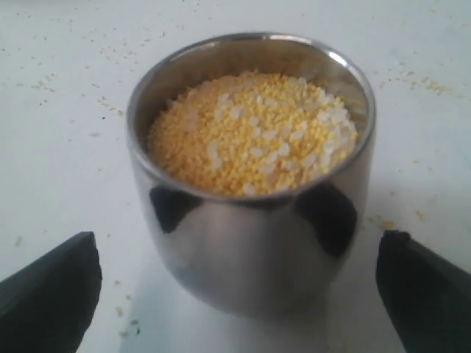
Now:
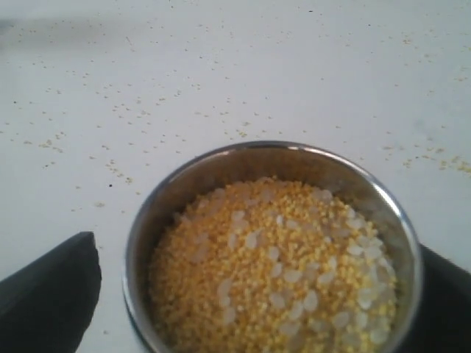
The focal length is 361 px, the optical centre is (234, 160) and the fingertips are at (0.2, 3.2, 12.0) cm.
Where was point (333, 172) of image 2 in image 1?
[308, 62]
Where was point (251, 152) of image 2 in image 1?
[235, 48]
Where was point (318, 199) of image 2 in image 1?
[293, 85]
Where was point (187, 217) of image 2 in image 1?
[178, 102]
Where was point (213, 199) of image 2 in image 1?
[201, 89]
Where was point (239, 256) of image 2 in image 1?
[224, 125]
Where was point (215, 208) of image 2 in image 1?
[203, 94]
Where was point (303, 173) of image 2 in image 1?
[282, 66]
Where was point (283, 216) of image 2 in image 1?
[263, 97]
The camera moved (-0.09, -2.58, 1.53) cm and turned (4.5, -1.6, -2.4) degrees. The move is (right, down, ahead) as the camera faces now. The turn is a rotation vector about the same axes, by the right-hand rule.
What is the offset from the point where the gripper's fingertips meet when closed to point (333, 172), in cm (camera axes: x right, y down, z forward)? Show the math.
Same point in image 1: (308, 62)
Lens distortion: small
Corrected for the turn = (308, 62) rotated by (-4.5, 1.6, 2.4) degrees = (321, 95)
Parallax in y = 95 - 172 = -77 px
Pixels from centre = 95 - 160 = -65 px
Depth = (focal length · move down - pixels from centre · move ahead) / parallax = (361 · (-2.58) - (-65) · 1.53) / (-77) = (-931.38 - (-99.45)) / (-77) = -831.93 / (-77) = 10.8 cm
Right of the camera = (x - centre x) · depth / focal length = (333 - 234) · 10.8 / 361 = 3.0 cm
Down from the camera = (y - centre y) · depth / focal length = (172 - 160) · 10.8 / 361 = 0.4 cm
From the fingertips = (right, down, depth) - fingertips = (3.0, 0.4, 10.8) - (0.2, 3.2, 12.0) = (2.8, -2.8, -1.2) cm
Between the fingers? no
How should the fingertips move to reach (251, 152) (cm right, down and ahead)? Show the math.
Same point in image 1: (235, 48)
Lens distortion: small
Corrected for the turn = (235, 48) rotated by (-4.5, 1.6, 2.4) degrees = (249, 79)
Parallax in y = 79 - 152 = -73 px
Pixels from centre = 79 - 160 = -81 px
Depth = (focal length · move down - pixels from centre · move ahead) / parallax = (361 · (-2.58) - (-81) · 1.53) / (-73) = (-931.38 - (-123.93)) / (-73) = -807.45 / (-73) = 11.1 cm
Right of the camera = (x - centre x) · depth / focal length = (251 - 234) · 11.1 / 361 = 0.5 cm
Down from the camera = (y - centre y) · depth / focal length = (152 - 160) · 11.1 / 361 = -0.2 cm
From the fingertips = (right, down, depth) - fingertips = (0.5, -0.2, 11.1) - (0.2, 3.2, 12.0) = (0.3, -3.4, -0.9) cm
Between the fingers? no
